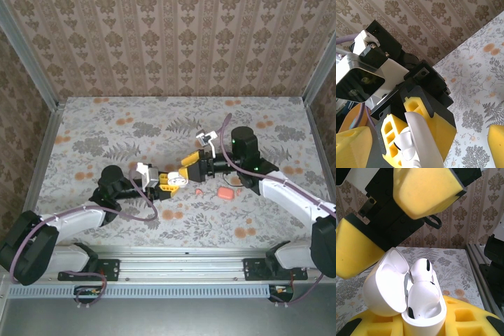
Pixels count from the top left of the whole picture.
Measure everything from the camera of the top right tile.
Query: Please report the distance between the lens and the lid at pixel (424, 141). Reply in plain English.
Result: 3.9 in or so.
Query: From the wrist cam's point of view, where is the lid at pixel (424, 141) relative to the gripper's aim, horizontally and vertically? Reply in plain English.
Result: Correction is 0.2 in to the left and 0.4 in down.
